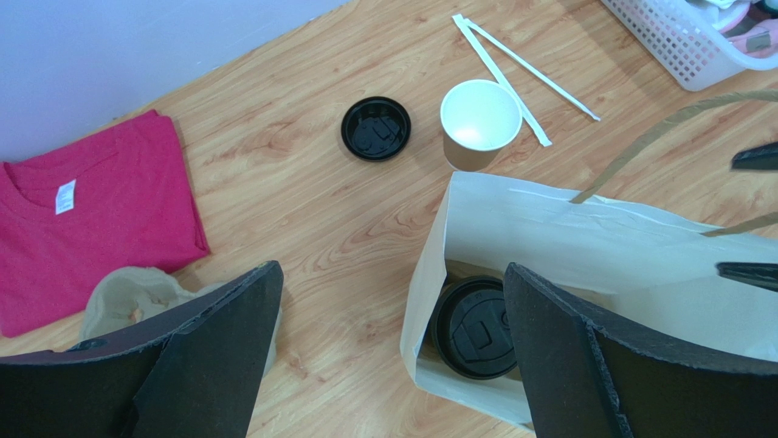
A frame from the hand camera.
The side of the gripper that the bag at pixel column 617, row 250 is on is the right.
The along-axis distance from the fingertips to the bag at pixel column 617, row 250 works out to 9 centimetres.
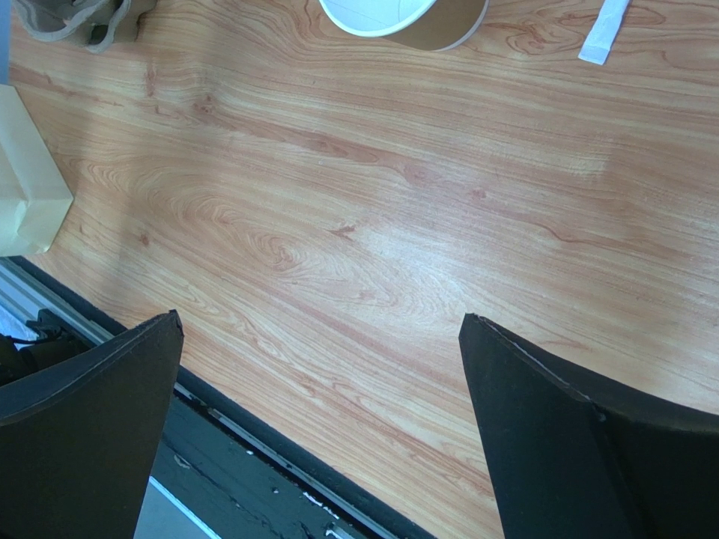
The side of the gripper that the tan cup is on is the right.
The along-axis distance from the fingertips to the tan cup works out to 19 centimetres.
